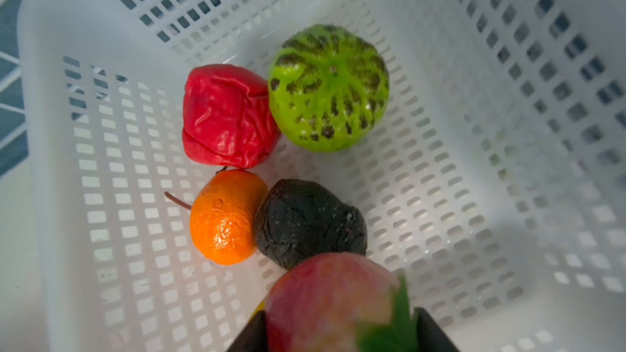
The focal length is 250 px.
From the jaws, how far left or right is the green leaf at (384, 343)?
Answer:
Right 15mm
The red fruit at (226, 117): how far in front of the fingers, along the direction the hand points?
Answer:
93mm
Shift needed to aim at the red fruit at (226, 117), excluding any forward motion?
Answer:
Left 68mm, up 48mm
how far is the basket at (42, 141) off the gripper centerline, left or right?
Answer:
Left 159mm
